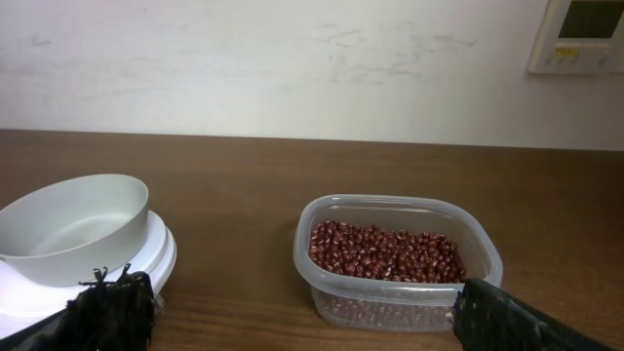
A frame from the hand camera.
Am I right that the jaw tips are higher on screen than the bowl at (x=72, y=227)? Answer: No
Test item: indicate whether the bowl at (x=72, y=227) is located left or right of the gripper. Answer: Left
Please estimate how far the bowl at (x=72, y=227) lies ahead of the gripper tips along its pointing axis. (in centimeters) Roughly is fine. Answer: About 19 centimeters
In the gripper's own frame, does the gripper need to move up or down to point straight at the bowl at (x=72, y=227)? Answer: Down
